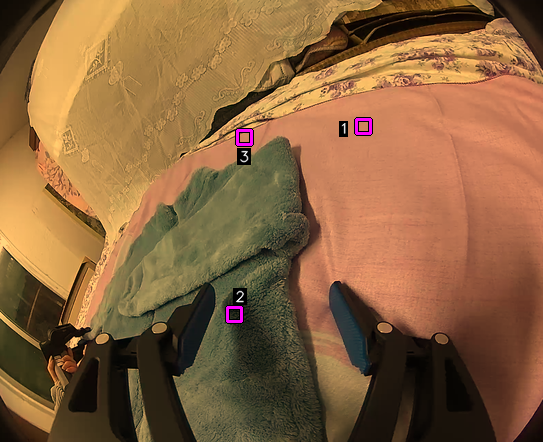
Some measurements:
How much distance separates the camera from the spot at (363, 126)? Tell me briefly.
The range from the camera to the spot at (363, 126) is 17.5 cm.
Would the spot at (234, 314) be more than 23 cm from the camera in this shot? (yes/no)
no
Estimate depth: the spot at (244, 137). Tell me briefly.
The distance between the lens and the spot at (244, 137) is 35.4 cm.
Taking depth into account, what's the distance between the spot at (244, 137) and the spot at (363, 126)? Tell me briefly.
Measured point to point, the spot at (244, 137) and the spot at (363, 126) are 23.1 cm apart.
